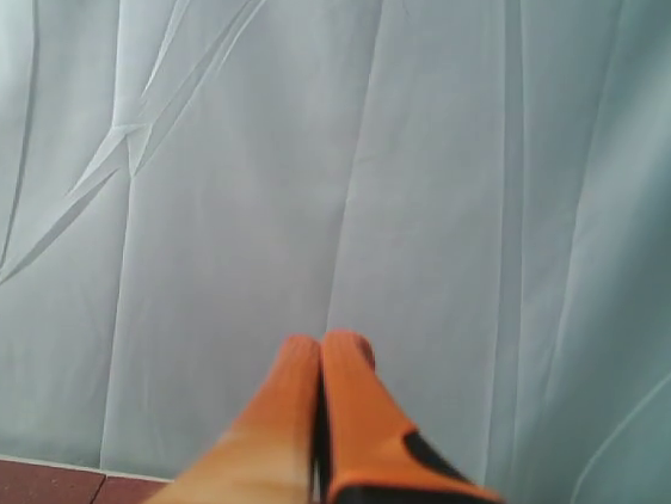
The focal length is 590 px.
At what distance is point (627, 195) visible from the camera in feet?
2.059

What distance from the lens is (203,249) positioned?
0.656m

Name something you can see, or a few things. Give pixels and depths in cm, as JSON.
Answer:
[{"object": "pale curtain", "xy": [303, 137], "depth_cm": 62.2}]

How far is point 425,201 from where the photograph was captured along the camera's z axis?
63.9 centimetres

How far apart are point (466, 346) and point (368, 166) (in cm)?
23.6

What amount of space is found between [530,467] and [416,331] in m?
0.218

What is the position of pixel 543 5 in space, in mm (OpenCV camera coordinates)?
(208, -246, 584)

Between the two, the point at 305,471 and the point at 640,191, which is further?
the point at 640,191

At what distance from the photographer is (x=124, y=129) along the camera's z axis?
62.3 centimetres

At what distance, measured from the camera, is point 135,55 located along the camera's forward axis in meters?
0.602

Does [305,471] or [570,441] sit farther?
[570,441]

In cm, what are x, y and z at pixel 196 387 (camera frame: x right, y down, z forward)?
(-16.3, 15.9, 69.9)

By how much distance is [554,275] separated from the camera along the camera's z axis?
2.159ft

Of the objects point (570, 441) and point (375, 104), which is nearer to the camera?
point (375, 104)

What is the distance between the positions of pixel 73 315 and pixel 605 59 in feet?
2.100

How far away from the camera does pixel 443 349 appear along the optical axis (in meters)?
0.683

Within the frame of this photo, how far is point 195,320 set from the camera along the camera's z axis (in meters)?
0.679
